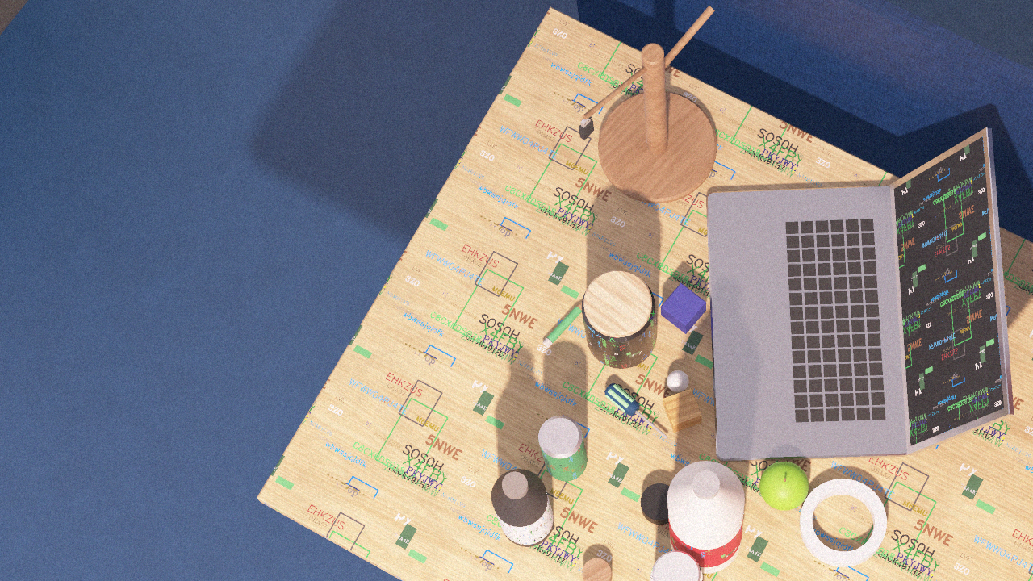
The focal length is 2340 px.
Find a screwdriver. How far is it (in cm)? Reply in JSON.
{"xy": [626, 403], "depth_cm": 292.2}
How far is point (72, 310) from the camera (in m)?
4.030
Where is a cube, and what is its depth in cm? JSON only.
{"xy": [682, 410], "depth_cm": 289.8}
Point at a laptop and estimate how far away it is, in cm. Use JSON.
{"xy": [859, 314], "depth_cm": 294.2}
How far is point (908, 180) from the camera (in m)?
2.951
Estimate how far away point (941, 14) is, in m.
4.069
